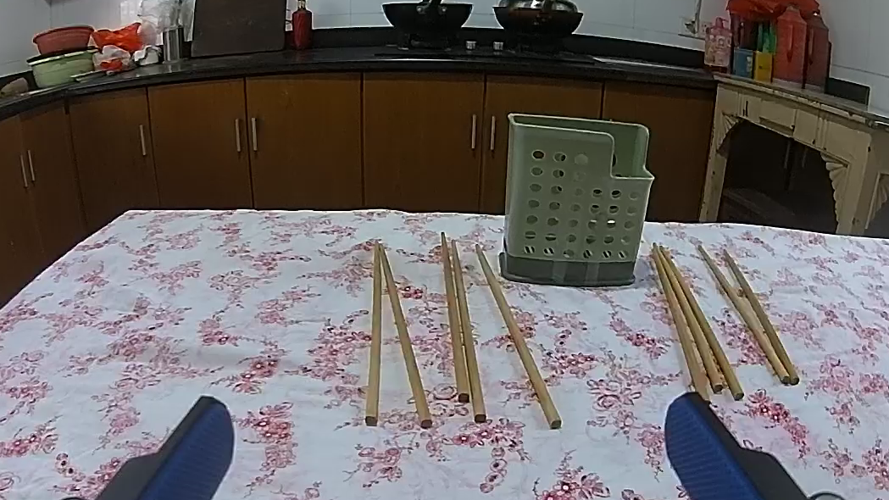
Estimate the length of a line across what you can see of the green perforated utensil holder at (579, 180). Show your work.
True size ≈ 12.9 cm
Edge pixels: (506, 197), (647, 204)
Size in pixels = √((647 − 506)² + (204 − 197)²) = 141 px
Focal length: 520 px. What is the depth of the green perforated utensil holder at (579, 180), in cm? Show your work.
Distance = focal length × true size ÷ size in pixels = 520 × 12.9 ÷ 141 = 47.6 cm
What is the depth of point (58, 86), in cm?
157.6
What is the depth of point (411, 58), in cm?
151.5
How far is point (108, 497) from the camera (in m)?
0.069
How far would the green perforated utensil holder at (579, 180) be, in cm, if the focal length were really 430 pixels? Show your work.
Distance = focal length × true size ÷ size in pixels = 430 × 12.9 ÷ 141 = 39.3 cm
